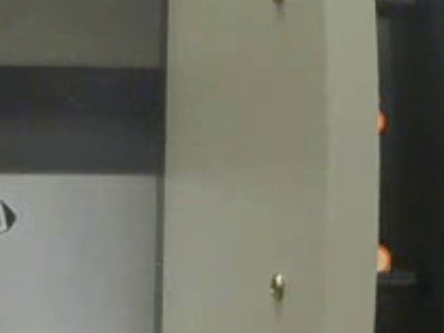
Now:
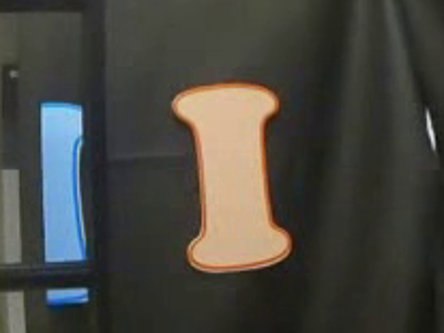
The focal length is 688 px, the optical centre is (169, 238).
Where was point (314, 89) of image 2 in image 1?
[416, 108]
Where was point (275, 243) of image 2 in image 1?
[377, 260]
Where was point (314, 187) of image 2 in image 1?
[416, 207]
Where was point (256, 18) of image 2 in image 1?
hidden
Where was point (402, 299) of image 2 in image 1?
out of view
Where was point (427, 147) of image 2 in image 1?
out of view
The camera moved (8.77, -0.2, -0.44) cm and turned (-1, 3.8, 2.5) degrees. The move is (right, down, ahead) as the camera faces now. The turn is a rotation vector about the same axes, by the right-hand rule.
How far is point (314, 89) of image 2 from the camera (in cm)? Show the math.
Match in image 1: (416, 108)
Lens distortion: too large to triangulate
Depth by eye ≈ 104.8 cm
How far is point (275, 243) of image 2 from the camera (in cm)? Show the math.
Match in image 1: (377, 260)
Lens distortion: too large to triangulate
Depth by eye ≈ 103.5 cm
